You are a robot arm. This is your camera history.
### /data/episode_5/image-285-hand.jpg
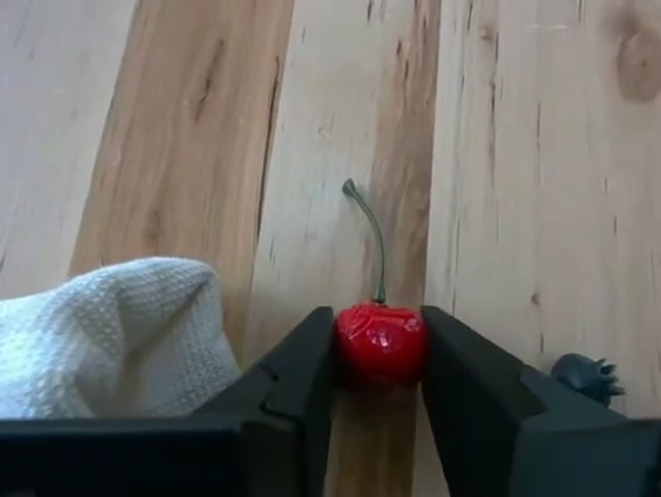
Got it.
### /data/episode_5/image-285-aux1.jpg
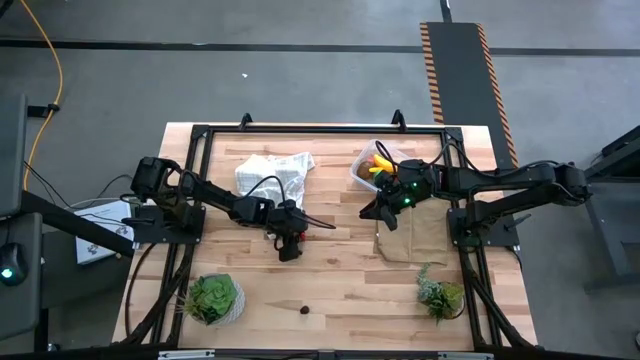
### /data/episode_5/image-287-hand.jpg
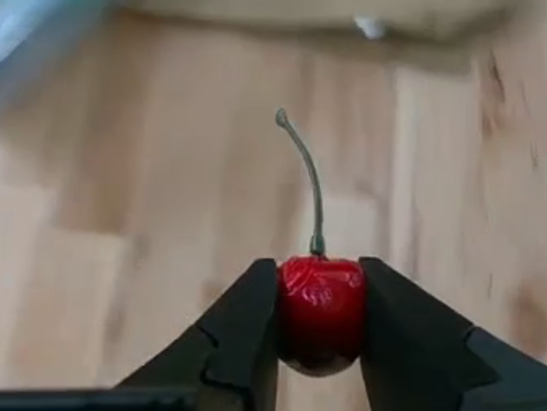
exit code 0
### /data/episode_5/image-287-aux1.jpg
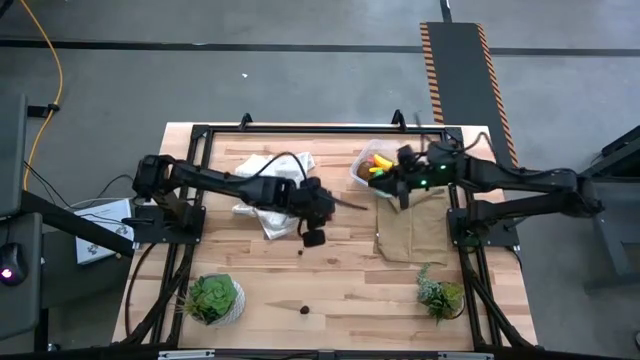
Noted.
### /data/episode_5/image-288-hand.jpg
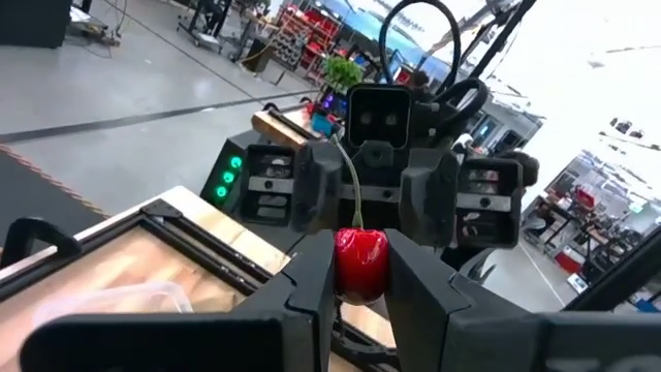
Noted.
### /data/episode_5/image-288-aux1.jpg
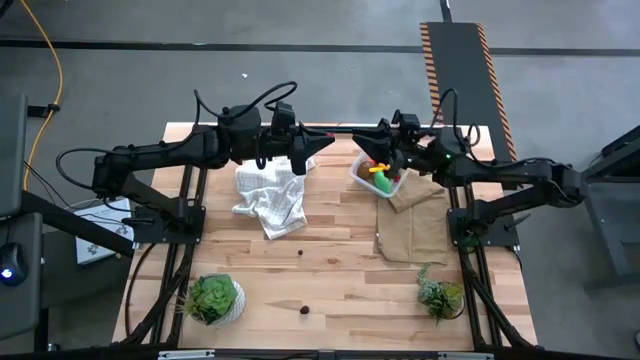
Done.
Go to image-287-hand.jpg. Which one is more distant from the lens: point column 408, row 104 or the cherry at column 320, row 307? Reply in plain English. Point column 408, row 104, it's more distant.
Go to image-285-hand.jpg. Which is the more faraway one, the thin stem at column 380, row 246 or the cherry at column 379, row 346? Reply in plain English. That's the thin stem.
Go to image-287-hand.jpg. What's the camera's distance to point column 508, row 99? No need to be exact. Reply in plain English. The depth is 27 centimetres.
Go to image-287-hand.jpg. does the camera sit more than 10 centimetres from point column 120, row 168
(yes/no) Yes.
